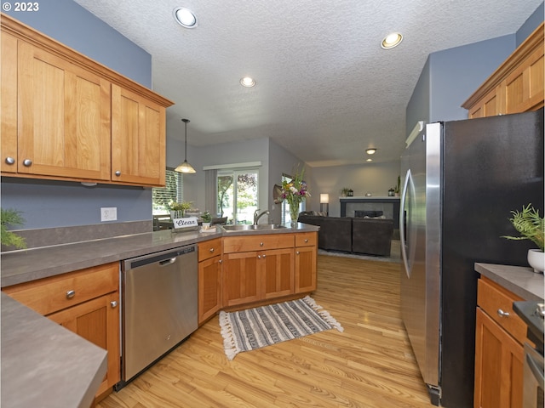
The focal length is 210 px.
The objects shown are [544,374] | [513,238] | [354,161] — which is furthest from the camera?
[354,161]

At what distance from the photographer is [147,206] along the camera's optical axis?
2189 mm

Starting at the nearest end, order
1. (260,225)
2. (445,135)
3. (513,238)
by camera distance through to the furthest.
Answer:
(513,238), (445,135), (260,225)

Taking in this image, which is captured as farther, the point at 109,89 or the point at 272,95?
the point at 272,95

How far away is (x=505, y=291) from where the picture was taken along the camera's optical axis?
97 centimetres

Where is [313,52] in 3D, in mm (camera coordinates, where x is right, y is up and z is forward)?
(421, 1550, 2115)

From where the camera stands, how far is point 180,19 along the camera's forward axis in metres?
1.73

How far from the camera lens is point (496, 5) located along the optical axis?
1.59 meters

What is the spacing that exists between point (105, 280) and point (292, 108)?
10.7 feet

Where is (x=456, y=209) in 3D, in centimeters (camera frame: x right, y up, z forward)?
(112, -3, 126)

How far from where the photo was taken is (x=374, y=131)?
4.45 meters

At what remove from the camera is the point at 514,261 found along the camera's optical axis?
3.84ft

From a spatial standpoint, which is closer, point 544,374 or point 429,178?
point 544,374

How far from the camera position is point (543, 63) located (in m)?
1.16

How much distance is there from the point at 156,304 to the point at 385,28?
2.93m

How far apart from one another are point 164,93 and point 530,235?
386cm

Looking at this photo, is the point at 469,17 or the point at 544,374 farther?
the point at 469,17

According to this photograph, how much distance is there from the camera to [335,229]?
197 inches

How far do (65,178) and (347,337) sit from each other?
257cm

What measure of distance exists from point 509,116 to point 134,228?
293 centimetres

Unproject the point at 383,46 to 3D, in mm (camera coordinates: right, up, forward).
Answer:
(1081, 1536, 2018)

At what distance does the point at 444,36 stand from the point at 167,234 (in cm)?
320

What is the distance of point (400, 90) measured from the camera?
2795 millimetres
